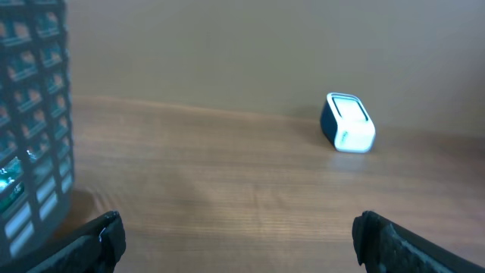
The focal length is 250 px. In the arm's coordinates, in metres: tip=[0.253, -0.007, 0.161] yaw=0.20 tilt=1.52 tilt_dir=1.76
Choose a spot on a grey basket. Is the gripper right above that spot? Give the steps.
Grey basket: pixel (35, 123)
Going straight down, the gripper lands: below the picture
Gap right in the picture: about -0.165 m
Gap up in the picture: about 0.113 m
Picture right, in the arm's axes = (cos(yaw), sin(yaw)) = (cos(0.20), sin(0.20)) = (0.980, 0.199)
Picture up, in the arm's axes = (-sin(yaw), cos(yaw)) = (-0.199, 0.980)
Move = gap right * picture right + gap up * picture up = -0.165 * (0.980, 0.199) + 0.113 * (-0.199, 0.980) = (-0.184, 0.078) m
Target = tip + move = (0.253, -0.007) + (-0.184, 0.078) = (0.069, 0.071) m
Length of the move = sqrt((-0.184)^2 + 0.078^2) = 0.200 m
Lined up (within 0.02 m)? 0.200 >= 0.02, so no
